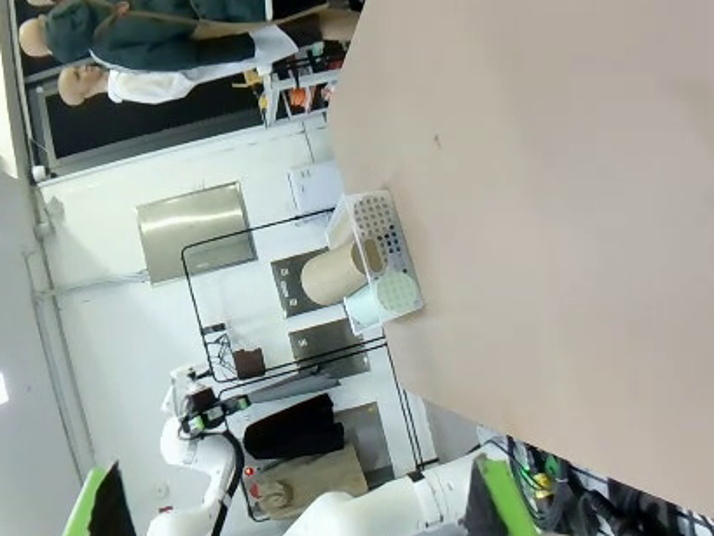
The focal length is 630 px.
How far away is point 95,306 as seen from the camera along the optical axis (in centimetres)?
414.2

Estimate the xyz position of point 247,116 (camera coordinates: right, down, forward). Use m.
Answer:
(-0.774, -1.094, 4.420)

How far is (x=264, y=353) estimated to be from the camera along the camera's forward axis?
429.3 centimetres

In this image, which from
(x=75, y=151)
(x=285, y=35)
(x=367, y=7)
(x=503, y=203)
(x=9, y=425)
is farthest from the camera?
(x=75, y=151)

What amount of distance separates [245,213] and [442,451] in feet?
7.009

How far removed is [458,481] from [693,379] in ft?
2.528

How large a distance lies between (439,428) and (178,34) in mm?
3138

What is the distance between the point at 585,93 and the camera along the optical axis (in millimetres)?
418

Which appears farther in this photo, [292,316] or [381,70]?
[292,316]

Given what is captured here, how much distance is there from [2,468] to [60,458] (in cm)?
90.3

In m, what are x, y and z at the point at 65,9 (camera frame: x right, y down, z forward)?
(-0.941, -0.868, 1.823)

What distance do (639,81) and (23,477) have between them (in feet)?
11.456

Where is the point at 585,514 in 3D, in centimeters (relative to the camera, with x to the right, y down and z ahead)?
(34.2, 35.5, 84.5)

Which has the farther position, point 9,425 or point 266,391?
point 266,391

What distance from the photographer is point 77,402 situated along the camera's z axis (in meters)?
3.965

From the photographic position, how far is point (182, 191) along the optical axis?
4.298 m

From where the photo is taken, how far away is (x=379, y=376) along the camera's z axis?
4414 mm

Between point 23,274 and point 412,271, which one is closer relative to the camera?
point 412,271

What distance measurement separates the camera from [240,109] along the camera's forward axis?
14.518ft

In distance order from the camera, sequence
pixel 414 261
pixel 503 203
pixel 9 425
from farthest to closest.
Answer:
1. pixel 9 425
2. pixel 414 261
3. pixel 503 203

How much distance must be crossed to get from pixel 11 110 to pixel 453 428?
3705 millimetres

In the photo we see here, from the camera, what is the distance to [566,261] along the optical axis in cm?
51.0

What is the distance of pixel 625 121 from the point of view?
0.383 meters
